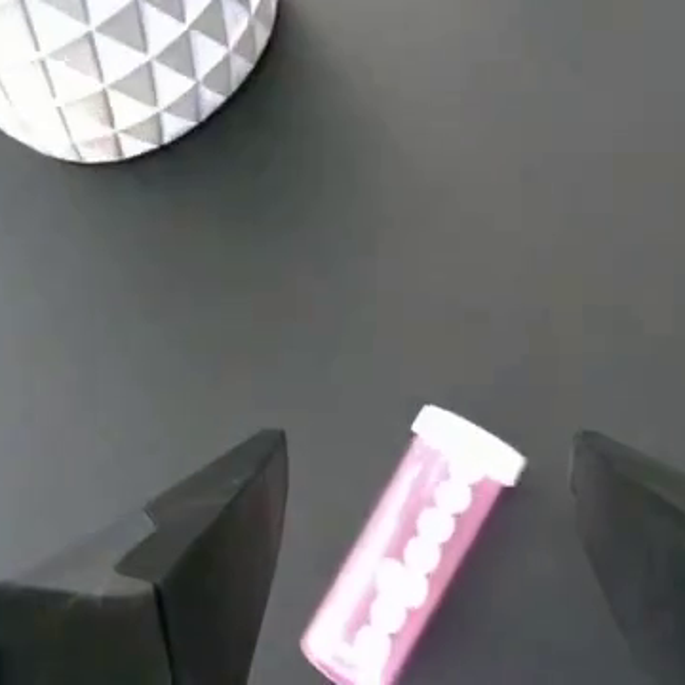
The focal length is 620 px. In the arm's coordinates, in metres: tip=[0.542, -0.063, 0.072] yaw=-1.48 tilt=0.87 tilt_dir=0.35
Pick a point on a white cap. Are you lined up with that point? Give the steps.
White cap: at (469, 448)
Spot straight below the gripper: (464, 500)
Error right in the image ≈ 0.002 m
Error up in the image ≈ 0.010 m
Image right, in the arm's axes = (cos(yaw), sin(yaw)) = (cos(-1.48), sin(-1.48)) = (0.091, -0.996)
Image up, in the arm's axes = (-sin(yaw), cos(yaw)) = (0.996, 0.091)
Move = error right * image right + error up * image up = 0.002 * (0.091, -0.996) + 0.010 * (0.996, 0.091) = (0.010, -0.001) m
Target = tip + move = (0.542, -0.063) + (0.010, -0.001) = (0.552, -0.064) m
Distance to move = sqrt(0.010^2 + (-0.001)^2) = 0.010 m
Lined up (within 0.02 m)? 0.010 < 0.02, so yes
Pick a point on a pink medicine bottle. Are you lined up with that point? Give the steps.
Pink medicine bottle: at (415, 552)
Spot straight below the gripper: (464, 500)
Error right in the image ≈ -0.012 m
Error up in the image ≈ -0.011 m
Image right, in the arm's axes = (cos(yaw), sin(yaw)) = (cos(-1.48), sin(-1.48)) = (0.091, -0.996)
Image up, in the arm's axes = (-sin(yaw), cos(yaw)) = (0.996, 0.091)
Move = error right * image right + error up * image up = -0.012 * (0.091, -0.996) + (-0.011) * (0.996, 0.091) = (-0.012, 0.011) m
Target = tip + move = (0.542, -0.063) + (-0.012, 0.011) = (0.530, -0.052) m
Distance to move = sqrt((-0.012)^2 + 0.011^2) = 0.016 m
Lined up (within 0.02 m)? 0.016 < 0.02, so yes
